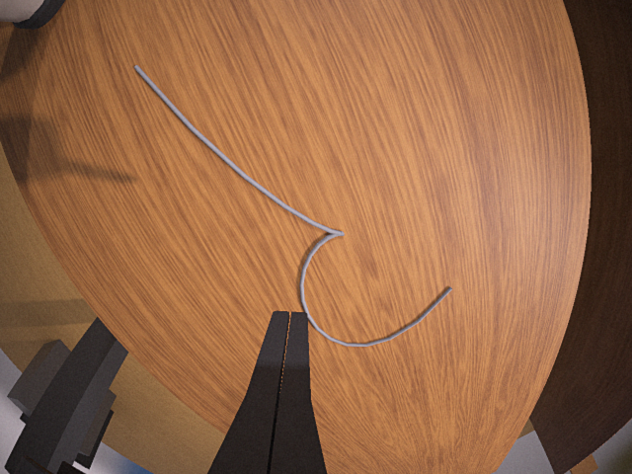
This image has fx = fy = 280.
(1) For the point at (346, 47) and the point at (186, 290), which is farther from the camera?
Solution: The point at (186, 290), I'd say.
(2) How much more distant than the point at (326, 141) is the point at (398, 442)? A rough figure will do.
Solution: The point at (398, 442) is 22 cm farther back.
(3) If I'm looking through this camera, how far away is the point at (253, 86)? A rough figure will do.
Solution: Maybe 16 cm.
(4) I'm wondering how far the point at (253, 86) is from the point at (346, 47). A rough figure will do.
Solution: They're about 6 cm apart.
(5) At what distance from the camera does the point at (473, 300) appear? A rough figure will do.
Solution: I'd say 24 cm.
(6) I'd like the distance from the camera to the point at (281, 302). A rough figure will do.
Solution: I'd estimate 24 cm.
